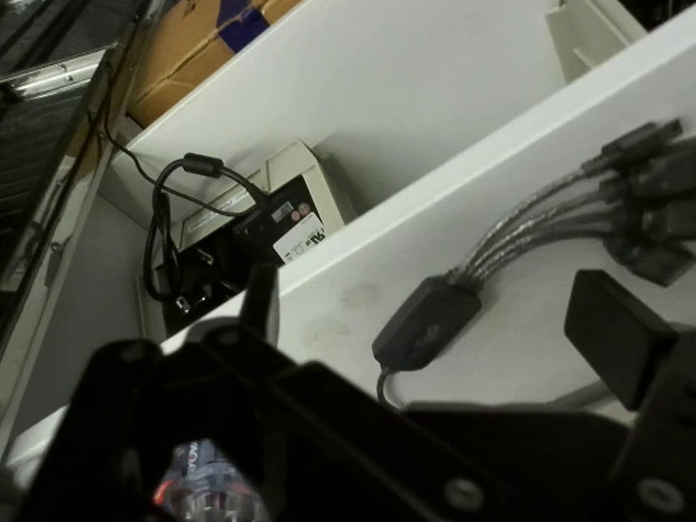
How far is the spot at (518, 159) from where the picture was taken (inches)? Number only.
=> 7.9
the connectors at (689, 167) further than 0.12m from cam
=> Yes
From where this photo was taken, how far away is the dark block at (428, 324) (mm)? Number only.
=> 233
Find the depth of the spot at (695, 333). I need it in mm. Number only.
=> 123
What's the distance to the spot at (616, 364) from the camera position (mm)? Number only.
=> 139
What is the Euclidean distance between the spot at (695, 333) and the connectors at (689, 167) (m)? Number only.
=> 0.103
